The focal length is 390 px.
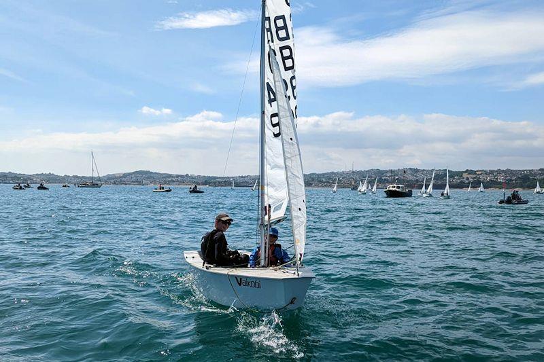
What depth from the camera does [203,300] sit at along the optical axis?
10.7m

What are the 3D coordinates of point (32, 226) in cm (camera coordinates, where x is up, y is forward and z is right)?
(-326, 2791, -1711)

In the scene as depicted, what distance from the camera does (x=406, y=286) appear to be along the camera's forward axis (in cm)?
1245

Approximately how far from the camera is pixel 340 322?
9312 millimetres

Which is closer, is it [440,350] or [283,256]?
[440,350]

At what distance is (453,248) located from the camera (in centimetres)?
1947

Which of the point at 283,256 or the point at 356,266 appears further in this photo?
the point at 356,266

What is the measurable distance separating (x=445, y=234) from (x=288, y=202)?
18.3 m

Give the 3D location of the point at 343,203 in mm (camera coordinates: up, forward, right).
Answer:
(-3917, 68062, 12522)

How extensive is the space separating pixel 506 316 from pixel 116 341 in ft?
30.1

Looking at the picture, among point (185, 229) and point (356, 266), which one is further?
point (185, 229)

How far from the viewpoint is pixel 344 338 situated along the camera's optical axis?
8344 mm

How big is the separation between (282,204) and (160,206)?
4820 cm

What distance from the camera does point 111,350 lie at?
25.5 feet

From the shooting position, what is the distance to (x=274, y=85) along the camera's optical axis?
9.71 meters

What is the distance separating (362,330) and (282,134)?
483cm

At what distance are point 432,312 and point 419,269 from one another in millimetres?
5077

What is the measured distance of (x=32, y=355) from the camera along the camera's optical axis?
7.48 meters

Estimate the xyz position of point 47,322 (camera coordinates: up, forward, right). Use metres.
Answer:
(-3.32, 9.16, -5.26)

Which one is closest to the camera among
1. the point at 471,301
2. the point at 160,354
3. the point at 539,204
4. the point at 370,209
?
the point at 160,354

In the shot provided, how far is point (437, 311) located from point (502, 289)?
134 inches

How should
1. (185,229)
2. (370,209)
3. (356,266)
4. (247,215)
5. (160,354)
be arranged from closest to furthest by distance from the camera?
1. (160,354)
2. (356,266)
3. (185,229)
4. (247,215)
5. (370,209)

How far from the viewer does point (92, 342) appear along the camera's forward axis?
8.12m
